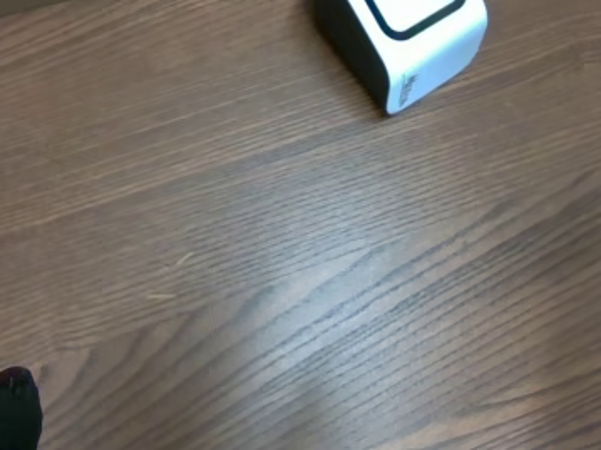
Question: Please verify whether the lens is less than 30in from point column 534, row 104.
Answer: Yep

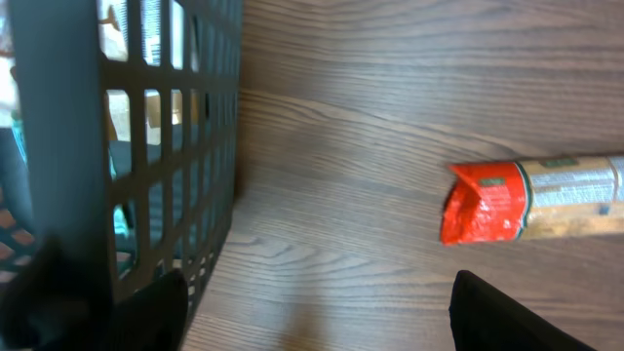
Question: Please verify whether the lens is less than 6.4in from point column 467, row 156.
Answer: Nope

